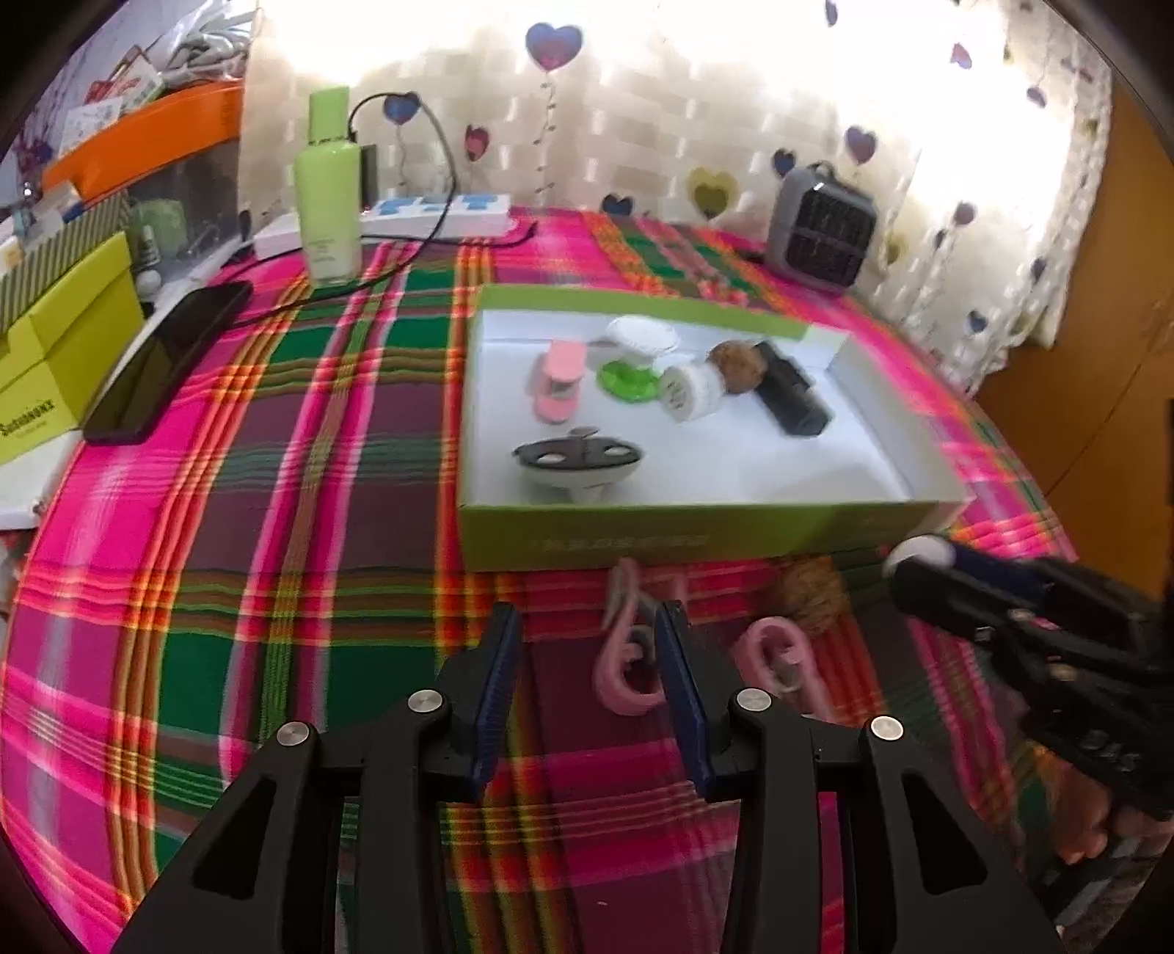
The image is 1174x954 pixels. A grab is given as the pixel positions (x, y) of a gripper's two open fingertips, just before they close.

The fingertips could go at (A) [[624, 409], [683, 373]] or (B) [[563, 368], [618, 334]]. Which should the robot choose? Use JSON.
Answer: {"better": "A", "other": "slips"}

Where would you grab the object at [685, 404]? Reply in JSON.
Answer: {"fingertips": [[593, 352], [734, 420]]}

